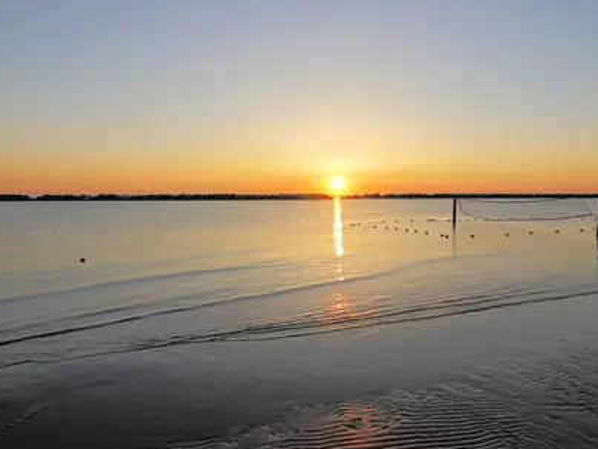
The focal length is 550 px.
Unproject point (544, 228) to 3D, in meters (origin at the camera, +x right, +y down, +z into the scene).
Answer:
(21.00, 0.34, 46.38)

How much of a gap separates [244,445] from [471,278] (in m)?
14.4

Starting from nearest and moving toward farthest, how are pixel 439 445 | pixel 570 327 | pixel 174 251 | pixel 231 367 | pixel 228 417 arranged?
pixel 439 445 → pixel 228 417 → pixel 231 367 → pixel 570 327 → pixel 174 251

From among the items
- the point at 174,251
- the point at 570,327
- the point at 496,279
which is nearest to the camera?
the point at 570,327

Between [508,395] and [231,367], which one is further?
[231,367]

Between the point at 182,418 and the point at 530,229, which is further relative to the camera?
the point at 530,229

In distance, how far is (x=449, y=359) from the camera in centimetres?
937

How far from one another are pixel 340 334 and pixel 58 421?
5.85m

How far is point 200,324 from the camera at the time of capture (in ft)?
42.4

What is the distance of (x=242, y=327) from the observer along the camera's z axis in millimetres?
12481

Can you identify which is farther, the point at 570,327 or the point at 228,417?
the point at 570,327

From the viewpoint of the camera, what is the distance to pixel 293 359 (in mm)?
9738

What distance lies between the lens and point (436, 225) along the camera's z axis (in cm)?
5634

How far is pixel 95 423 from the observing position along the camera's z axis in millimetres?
7126

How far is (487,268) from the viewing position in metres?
21.6

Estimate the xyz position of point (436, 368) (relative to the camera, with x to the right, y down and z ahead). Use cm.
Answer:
(225, 236, 890)

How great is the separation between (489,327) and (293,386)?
17.7ft

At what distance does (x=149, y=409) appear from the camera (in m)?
7.51

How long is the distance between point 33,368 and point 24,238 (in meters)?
33.8

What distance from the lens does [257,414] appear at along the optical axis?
7216 millimetres

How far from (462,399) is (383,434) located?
164 cm

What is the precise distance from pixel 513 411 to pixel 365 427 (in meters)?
1.97

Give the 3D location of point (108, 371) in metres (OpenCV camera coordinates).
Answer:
(-3.19, 2.47, 9.41)
